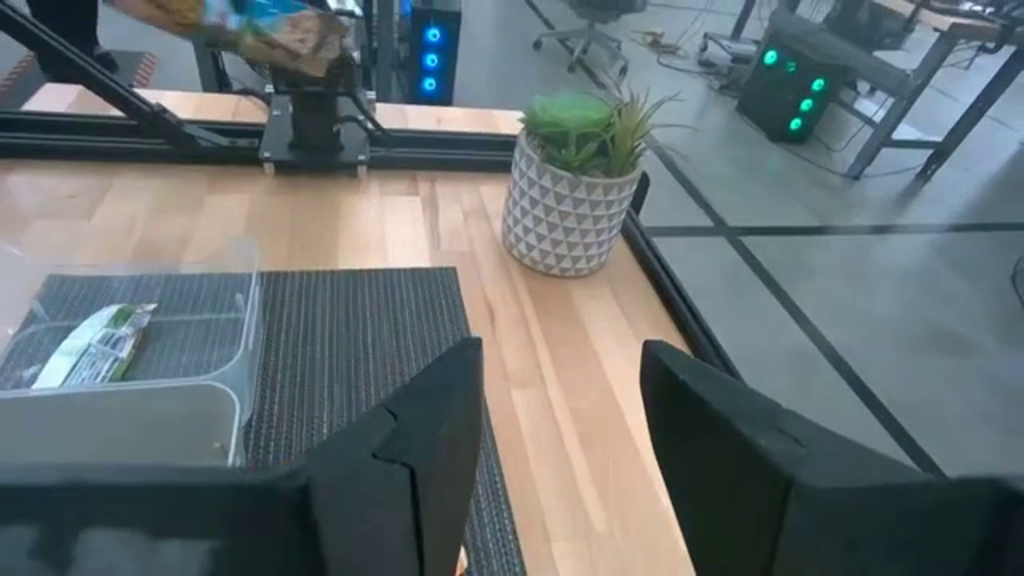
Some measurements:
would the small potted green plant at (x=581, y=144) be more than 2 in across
yep
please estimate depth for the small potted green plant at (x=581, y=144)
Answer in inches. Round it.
Depth: 19 in.
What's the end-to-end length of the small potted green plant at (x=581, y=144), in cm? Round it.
It's about 18 cm long.
